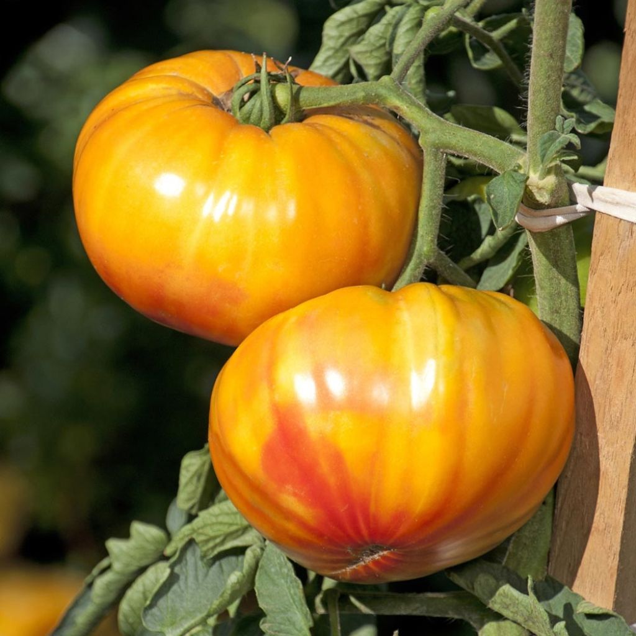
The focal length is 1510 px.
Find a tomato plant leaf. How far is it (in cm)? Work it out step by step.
Position in the image: (216, 530)
Edge pixels: (170, 541), (249, 525)
Apparent size = √((249 − 170)² + (541 − 525)²) = 81 px
Real size ≈ 2.6 cm
Distance from the camera = focal length × real size / apparent size = 1510 × 2.6 / 81 = 48.5 cm
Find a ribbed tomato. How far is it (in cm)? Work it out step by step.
Position in the image: (392, 428)
Edge pixels: (214, 458), (573, 397)
Apparent size = √((573 − 214)² + (458 − 397)²) = 364 px
Real size ≈ 9.8 cm
Distance from the camera = focal length × real size / apparent size = 1510 × 9.8 / 364 = 40.7 cm
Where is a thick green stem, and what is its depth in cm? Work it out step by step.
Position in the image: (412, 114)
Edge pixels: (274, 86), (523, 158)
Apparent size = √((523 − 274)² + (158 − 86)²) = 259 px
Real size ≈ 7.5 cm
Distance from the camera = focal length × real size / apparent size = 1510 × 7.5 / 259 = 43.7 cm
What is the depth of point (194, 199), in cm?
42.9
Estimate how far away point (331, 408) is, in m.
0.40
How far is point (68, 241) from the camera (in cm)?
61.8
